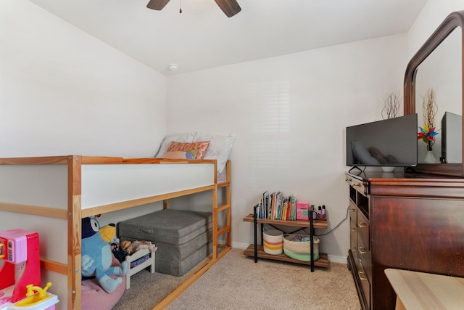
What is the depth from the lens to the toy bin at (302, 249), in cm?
222.7
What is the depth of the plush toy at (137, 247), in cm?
205.9
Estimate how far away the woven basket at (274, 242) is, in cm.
233.0
